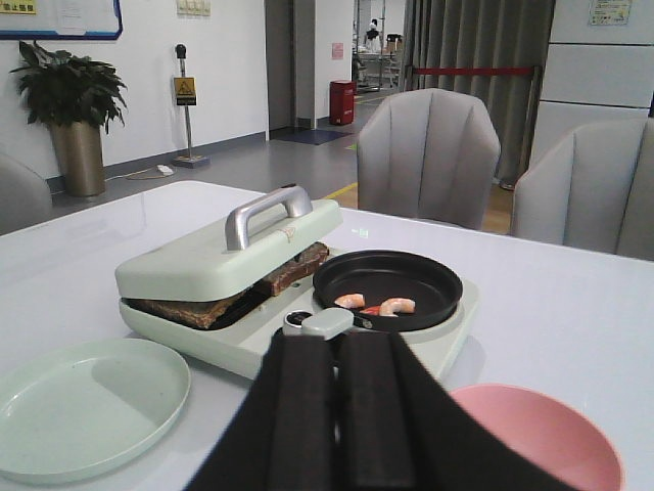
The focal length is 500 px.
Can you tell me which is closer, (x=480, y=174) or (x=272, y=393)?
(x=272, y=393)

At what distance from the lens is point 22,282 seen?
28.27 inches

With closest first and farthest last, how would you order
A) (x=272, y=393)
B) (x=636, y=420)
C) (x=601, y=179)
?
(x=272, y=393) < (x=636, y=420) < (x=601, y=179)

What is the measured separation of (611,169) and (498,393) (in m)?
1.02

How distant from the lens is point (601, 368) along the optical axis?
0.55 m

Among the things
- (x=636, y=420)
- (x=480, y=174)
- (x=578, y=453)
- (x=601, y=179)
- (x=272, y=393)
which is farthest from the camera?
(x=480, y=174)

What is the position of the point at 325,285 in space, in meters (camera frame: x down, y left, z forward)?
(0.059, -0.001, 0.572)

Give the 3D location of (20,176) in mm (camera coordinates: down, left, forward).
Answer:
(-133, 708, 1185)

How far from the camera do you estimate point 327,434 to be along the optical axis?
0.08 metres

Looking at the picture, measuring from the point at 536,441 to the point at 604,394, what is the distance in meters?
0.15

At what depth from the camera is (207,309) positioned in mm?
497

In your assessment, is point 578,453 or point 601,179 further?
point 601,179

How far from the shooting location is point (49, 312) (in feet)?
2.11

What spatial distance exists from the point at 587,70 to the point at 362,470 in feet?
10.95

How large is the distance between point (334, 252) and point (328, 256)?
0.02 m

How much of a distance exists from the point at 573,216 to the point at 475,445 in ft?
4.36

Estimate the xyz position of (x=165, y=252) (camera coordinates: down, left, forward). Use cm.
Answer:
(2.0, 17.6, 55.6)

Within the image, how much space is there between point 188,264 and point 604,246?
3.668 feet

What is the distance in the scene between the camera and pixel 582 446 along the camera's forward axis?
1.257 feet

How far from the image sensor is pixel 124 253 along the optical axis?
2.692 feet

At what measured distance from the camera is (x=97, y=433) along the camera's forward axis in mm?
440

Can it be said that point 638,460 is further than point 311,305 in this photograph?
No

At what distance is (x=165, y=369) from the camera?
20.30 inches
